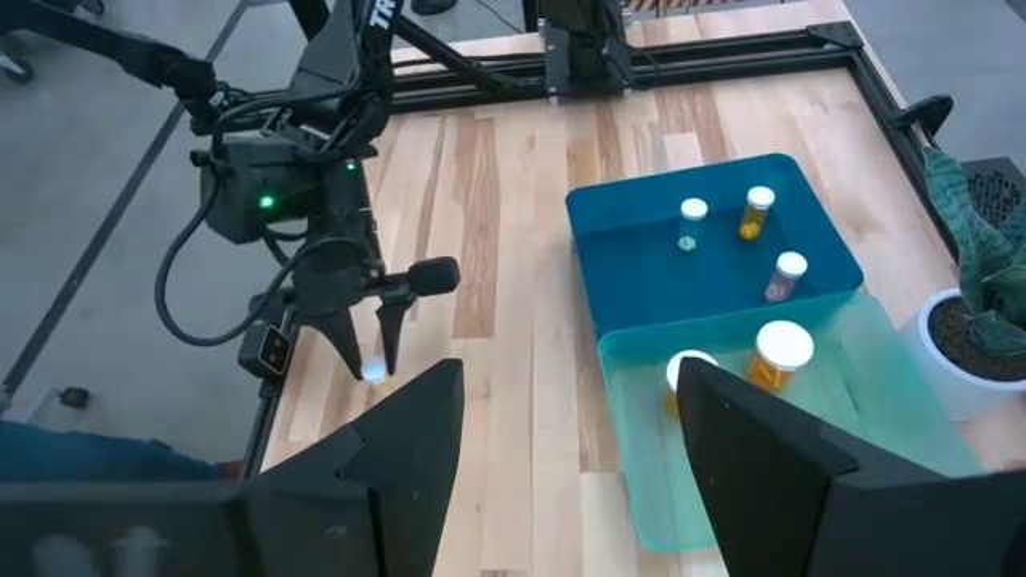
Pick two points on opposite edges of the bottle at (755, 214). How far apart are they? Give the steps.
Real size ≈ 6.3 cm
Opposite edges: (750, 239), (763, 186)
Size in the image = √((763 - 750)² + (239 - 186)²) = 55 px
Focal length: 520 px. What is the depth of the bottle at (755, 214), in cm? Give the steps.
Distance = focal length × real size / size in the image = 520 × 6.3 / 55 = 59.6 cm
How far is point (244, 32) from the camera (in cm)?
291.3
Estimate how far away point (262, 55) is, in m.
2.741
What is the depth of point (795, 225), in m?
0.568
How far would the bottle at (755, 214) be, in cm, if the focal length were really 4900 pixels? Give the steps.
Distance = focal length × real size / size in the image = 4900 × 6.3 / 55 = 561.3 cm
